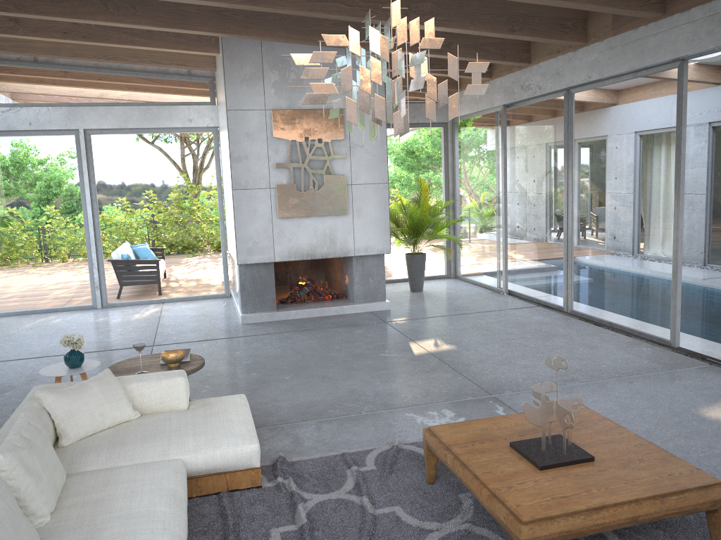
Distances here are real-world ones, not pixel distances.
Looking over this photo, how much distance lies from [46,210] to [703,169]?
422 inches

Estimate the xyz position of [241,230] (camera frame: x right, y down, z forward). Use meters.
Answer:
(-1.50, -0.49, 7.86)

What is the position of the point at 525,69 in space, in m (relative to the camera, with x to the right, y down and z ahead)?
(2.14, -2.59, 8.09)

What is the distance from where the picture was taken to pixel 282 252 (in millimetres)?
8029

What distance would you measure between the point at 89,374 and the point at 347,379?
256cm

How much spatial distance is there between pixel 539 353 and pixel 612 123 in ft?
8.78

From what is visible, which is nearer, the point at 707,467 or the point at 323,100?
the point at 323,100

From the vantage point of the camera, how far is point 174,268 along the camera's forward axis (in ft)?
32.1

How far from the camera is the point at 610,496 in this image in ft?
8.87

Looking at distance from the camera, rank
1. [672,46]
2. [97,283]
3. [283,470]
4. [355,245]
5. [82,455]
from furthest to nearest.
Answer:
[97,283]
[355,245]
[672,46]
[283,470]
[82,455]

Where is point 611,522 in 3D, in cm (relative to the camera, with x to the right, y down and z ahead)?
(106, 106, 263)

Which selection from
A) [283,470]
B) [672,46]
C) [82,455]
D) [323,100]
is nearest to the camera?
[323,100]

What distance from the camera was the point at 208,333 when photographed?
24.8ft

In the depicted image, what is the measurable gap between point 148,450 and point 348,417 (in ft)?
5.28

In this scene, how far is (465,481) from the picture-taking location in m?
3.02

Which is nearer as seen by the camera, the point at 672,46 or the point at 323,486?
the point at 323,486

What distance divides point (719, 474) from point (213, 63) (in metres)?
8.02

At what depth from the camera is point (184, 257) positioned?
32.2 feet

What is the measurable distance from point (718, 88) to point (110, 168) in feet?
32.4

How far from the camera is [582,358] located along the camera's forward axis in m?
5.90

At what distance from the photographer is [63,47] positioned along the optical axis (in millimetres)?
8482

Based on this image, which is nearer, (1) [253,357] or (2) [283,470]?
(2) [283,470]

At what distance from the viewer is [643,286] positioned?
6500 mm
